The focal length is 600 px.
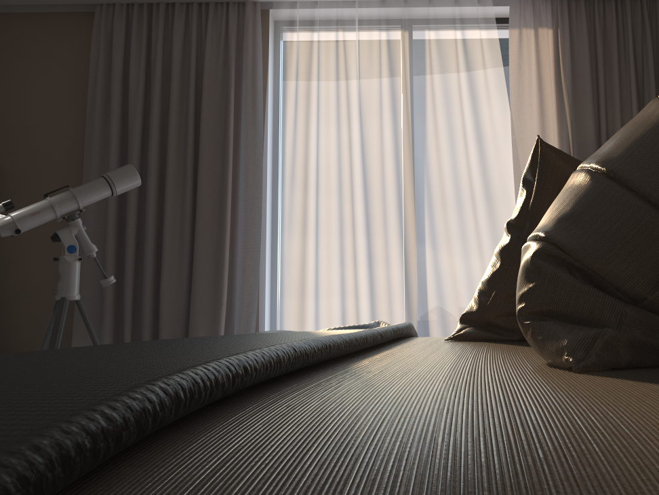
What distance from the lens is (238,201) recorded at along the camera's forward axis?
3489 millimetres

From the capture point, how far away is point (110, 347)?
0.96 meters

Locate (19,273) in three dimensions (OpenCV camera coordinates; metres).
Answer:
(-1.79, 0.15, 3.67)

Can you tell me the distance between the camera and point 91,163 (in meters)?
3.58

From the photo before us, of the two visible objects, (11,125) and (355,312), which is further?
(11,125)

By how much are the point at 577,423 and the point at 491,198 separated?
3.13 metres

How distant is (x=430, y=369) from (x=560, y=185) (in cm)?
55

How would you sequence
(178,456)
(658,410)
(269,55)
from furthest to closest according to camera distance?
(269,55) → (658,410) → (178,456)

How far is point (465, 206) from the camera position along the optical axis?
335 centimetres

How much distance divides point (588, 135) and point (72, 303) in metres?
3.12

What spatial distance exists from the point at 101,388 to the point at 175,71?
3384 millimetres

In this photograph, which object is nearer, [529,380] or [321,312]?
[529,380]

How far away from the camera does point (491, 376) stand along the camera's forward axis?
566mm

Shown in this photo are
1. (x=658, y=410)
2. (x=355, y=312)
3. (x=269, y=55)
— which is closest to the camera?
(x=658, y=410)

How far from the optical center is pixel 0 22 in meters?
3.84

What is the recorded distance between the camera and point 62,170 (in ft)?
12.2

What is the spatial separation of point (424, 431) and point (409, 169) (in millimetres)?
3117

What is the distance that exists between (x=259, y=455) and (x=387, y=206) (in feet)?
10.4

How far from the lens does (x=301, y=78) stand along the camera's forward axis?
3.50 metres

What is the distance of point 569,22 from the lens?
3.42m

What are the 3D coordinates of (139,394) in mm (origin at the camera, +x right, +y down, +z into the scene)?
(-108, 83, 355)

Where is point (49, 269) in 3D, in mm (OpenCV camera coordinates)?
(-1615, 124, 3651)
